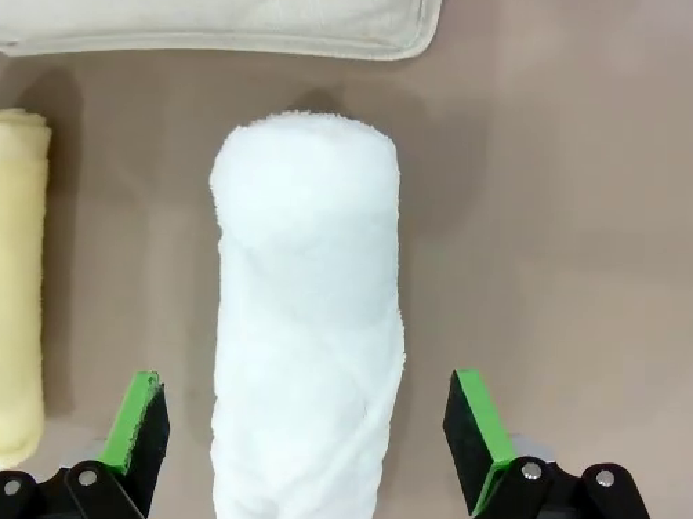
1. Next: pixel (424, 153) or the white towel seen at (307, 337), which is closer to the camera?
the white towel seen at (307, 337)
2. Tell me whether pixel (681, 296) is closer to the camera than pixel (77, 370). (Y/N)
Y
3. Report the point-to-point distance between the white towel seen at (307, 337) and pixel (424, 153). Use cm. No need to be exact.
about 11 cm
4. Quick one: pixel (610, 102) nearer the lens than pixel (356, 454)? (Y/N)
N
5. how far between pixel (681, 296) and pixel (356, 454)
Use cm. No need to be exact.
about 19 cm
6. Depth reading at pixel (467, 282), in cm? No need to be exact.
about 24 cm
